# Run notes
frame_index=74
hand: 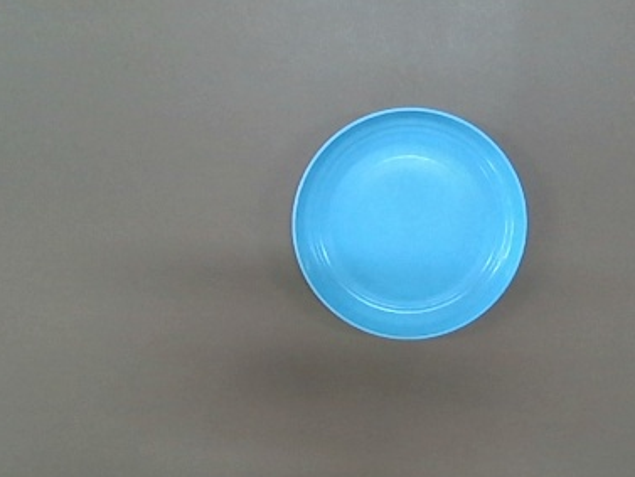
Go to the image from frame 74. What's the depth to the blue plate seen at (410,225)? Somewhere near 57 centimeters.
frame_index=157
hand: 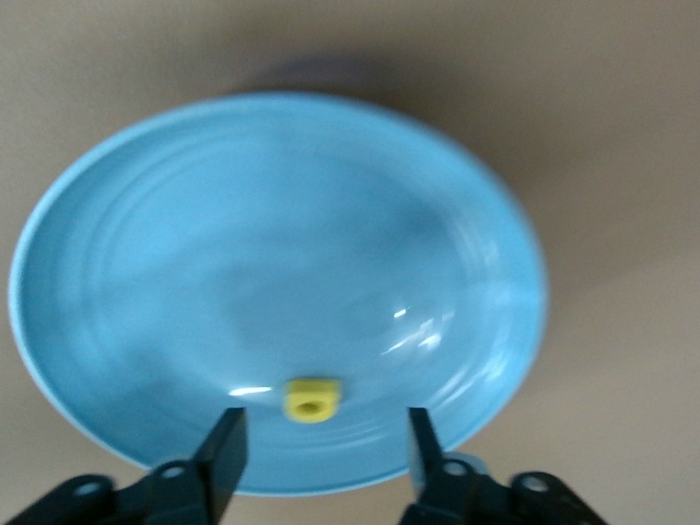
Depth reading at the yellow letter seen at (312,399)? About 20 centimeters from the camera.
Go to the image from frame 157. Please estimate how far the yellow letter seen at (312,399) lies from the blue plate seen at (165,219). 11 centimeters
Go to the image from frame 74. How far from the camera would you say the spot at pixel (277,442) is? 62 centimeters.
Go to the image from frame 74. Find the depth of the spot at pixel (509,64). That's 54 centimeters.
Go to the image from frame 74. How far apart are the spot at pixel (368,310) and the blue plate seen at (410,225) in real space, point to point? That's roughly 8 centimeters.
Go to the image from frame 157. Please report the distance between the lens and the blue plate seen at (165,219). I'd estimate 15 centimeters.
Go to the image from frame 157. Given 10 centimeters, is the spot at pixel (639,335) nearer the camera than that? No.
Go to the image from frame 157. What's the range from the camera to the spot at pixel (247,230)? Estimated at 16 centimeters.
